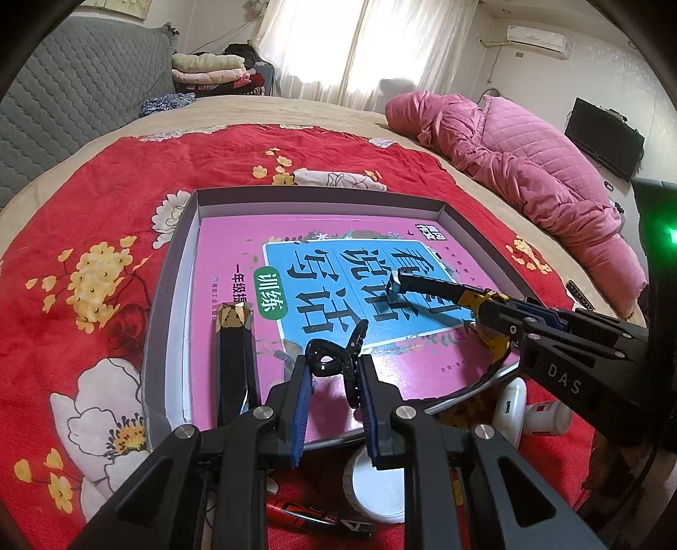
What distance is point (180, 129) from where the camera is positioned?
0.44 meters

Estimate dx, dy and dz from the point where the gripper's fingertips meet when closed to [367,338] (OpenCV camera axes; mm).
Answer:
(21, -7, 34)

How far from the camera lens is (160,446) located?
55mm

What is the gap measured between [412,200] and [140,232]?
0.997 ft

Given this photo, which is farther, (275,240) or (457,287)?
(275,240)

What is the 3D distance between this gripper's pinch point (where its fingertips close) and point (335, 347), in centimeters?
1.7

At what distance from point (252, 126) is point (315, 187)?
415mm

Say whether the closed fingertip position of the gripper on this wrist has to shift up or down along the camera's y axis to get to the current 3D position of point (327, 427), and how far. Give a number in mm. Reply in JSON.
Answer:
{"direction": "down", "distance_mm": 32}

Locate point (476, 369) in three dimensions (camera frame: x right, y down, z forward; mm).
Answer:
(102, 54, 163)

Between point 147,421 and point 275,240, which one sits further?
point 275,240

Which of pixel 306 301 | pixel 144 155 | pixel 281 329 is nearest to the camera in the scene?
pixel 281 329

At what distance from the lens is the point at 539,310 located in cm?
14.0

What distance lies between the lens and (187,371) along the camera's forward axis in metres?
0.12

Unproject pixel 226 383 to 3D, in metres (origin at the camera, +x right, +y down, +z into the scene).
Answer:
(-0.049, 0.040, 0.105)

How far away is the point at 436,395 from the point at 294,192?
0.724 ft

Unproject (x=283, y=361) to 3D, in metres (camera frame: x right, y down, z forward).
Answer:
(-0.029, 0.038, 0.142)

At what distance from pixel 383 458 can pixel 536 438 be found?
0.559 ft

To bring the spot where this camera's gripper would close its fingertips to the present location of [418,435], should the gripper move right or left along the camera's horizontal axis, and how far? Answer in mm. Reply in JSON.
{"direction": "right", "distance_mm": 24}

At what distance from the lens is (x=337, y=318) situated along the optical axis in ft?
0.56

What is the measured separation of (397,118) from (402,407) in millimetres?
1142

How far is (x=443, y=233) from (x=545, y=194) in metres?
0.56

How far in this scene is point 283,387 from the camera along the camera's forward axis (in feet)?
0.31

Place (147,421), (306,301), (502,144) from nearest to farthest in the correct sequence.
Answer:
(147,421) → (306,301) → (502,144)

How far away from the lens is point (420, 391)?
145 mm

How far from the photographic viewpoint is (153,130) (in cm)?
45.7

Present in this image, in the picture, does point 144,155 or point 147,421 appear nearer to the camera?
point 147,421

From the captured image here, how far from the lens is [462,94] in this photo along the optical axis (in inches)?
84.84
